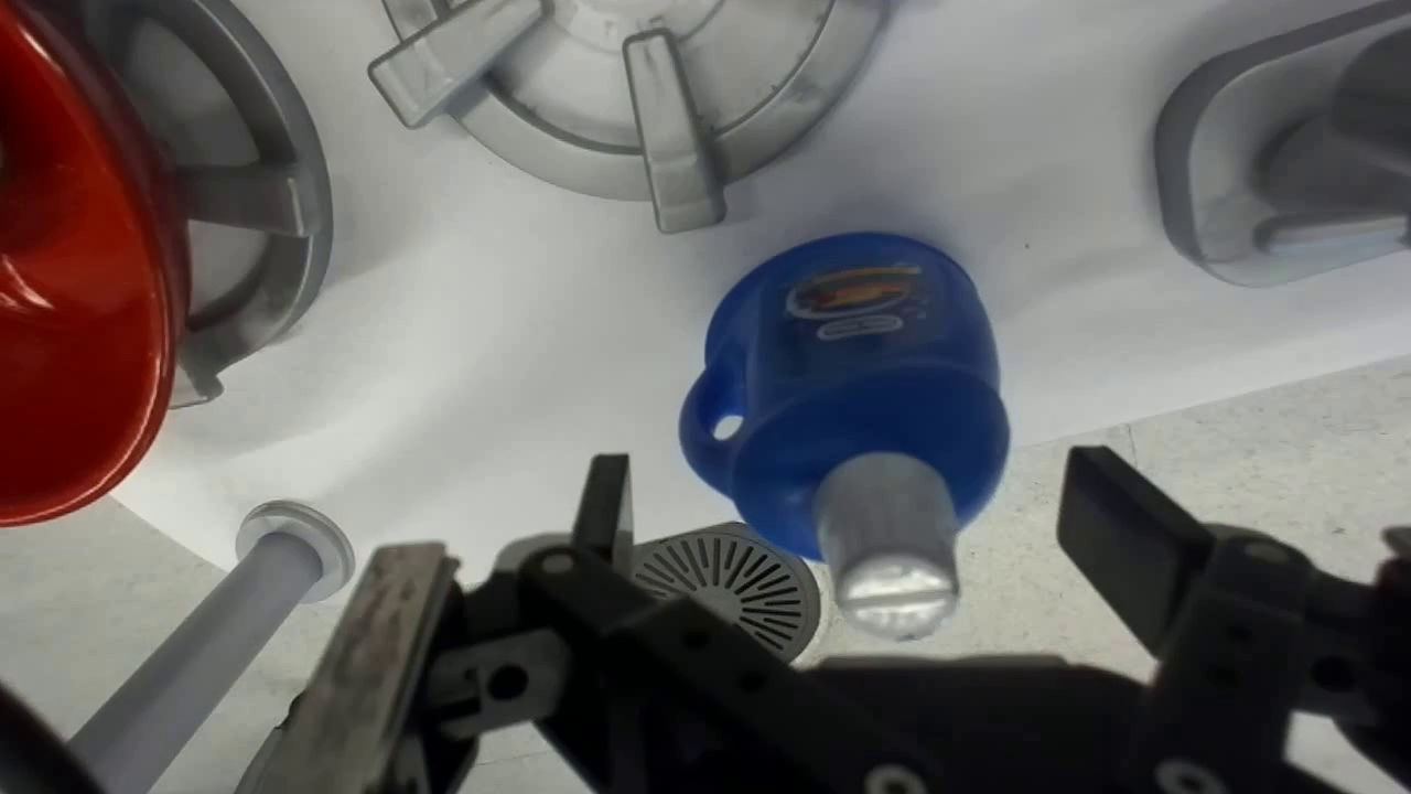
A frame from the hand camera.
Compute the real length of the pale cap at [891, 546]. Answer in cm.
3.1 cm.
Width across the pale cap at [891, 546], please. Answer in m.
Just about 0.022 m.
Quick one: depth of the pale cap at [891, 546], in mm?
122 mm, roughly.
